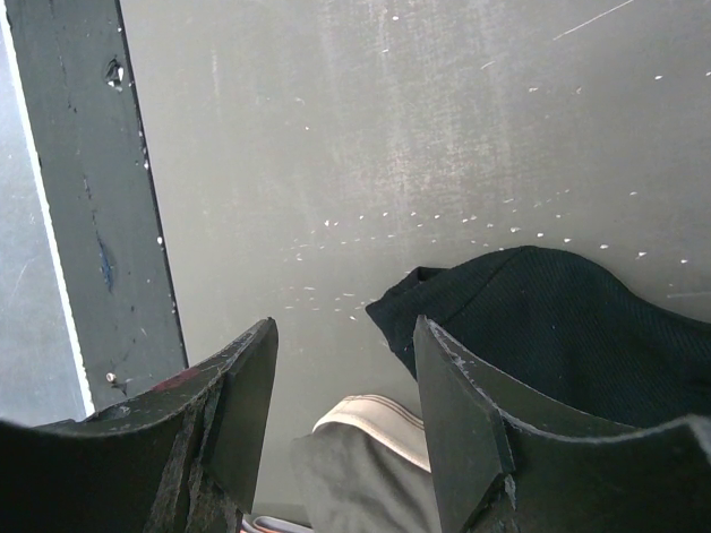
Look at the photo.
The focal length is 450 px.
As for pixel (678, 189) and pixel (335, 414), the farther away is pixel (335, 414).
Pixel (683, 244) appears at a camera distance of 18.4cm.
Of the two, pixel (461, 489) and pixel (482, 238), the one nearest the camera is pixel (461, 489).
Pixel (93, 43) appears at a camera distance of 31.5cm.
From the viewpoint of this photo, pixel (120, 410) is 7.6cm away.
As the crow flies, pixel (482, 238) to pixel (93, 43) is 30.5cm.
